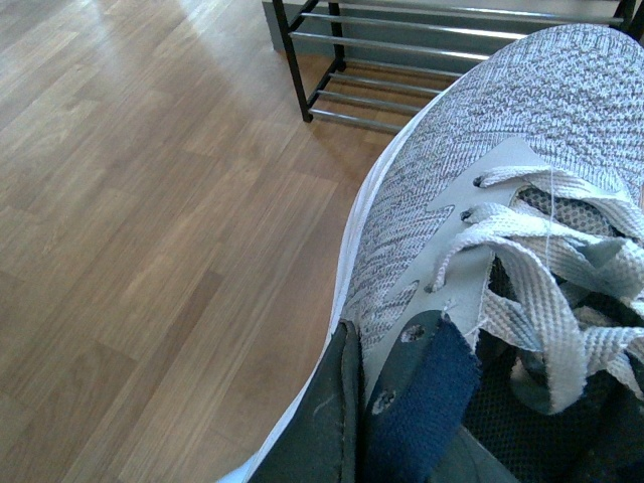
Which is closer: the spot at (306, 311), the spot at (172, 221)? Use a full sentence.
In the comparison between the spot at (306, 311) and the spot at (172, 221), the closer to the camera is the spot at (306, 311).
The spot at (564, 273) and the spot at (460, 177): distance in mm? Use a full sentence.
The real-world distance between the spot at (564, 273) and the spot at (460, 177) is approximately 39 mm.
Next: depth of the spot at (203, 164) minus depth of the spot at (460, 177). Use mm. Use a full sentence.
Depth-wise, the spot at (203, 164) exceeds the spot at (460, 177) by 728 mm.
